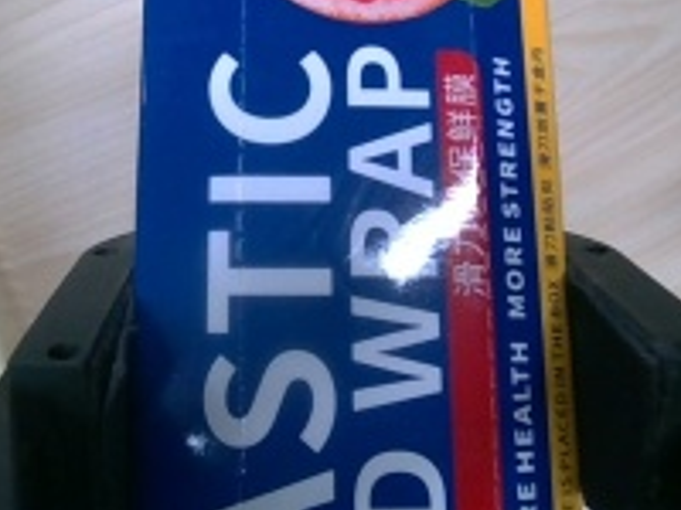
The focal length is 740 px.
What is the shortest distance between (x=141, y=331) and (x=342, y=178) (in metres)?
0.030

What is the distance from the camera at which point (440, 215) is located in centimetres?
9.1

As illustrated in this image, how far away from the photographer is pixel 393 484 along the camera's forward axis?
0.279 feet

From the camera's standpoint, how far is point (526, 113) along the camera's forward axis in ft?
0.309

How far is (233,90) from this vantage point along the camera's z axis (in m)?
0.090

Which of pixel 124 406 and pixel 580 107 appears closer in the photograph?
pixel 124 406

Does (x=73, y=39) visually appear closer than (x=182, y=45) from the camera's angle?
No

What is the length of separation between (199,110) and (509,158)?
3.9cm

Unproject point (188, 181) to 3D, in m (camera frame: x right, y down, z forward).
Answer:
(-0.018, -0.009, 0.088)

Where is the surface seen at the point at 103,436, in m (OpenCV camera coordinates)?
(-0.023, 0.018, 0.072)

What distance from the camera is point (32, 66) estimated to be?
0.322m

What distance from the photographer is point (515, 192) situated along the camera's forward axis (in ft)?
0.303

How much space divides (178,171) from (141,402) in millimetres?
28

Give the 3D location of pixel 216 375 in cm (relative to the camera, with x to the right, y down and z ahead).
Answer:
(-1.4, 1.4, 8.5)

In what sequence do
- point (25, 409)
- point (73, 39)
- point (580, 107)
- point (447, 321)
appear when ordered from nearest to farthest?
point (25, 409)
point (447, 321)
point (73, 39)
point (580, 107)

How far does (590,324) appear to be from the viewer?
87 millimetres

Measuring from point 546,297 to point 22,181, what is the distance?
28.8 centimetres

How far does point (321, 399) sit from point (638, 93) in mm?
380

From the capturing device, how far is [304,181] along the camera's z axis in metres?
0.089

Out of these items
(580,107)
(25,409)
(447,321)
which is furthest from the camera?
(580,107)

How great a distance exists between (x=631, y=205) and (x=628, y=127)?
0.139 feet

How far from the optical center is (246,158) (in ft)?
0.292

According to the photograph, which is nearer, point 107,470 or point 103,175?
point 107,470
